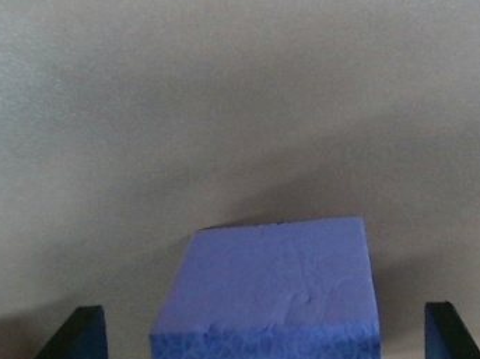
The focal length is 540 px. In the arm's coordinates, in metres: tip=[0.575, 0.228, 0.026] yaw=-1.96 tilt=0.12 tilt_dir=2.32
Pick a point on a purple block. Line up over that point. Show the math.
Purple block: at (269, 328)
Where the gripper would land: (267, 310)
Error right in the image ≈ 0.004 m
Error up in the image ≈ 0.016 m, after correcting for the viewing angle (in raw pixels, the point is below the landing spot)
Image right, in the arm's axes = (cos(yaw), sin(yaw)) = (cos(-1.96), sin(-1.96)) = (-0.379, -0.925)
Image up, in the arm's axes = (-sin(yaw), cos(yaw)) = (0.925, -0.379)
Move = error right × image right + error up × image up = 0.004 × (-0.379, -0.925) + 0.016 × (0.925, -0.379) = (0.013, -0.010) m
Target = tip + move = (0.575, 0.228) + (0.013, -0.010) = (0.588, 0.218) m
Distance to move = √(0.013² + (-0.010)²) = 0.016 m
Lined up already (within 0.02 m)? 0.016 < 0.02, so yes
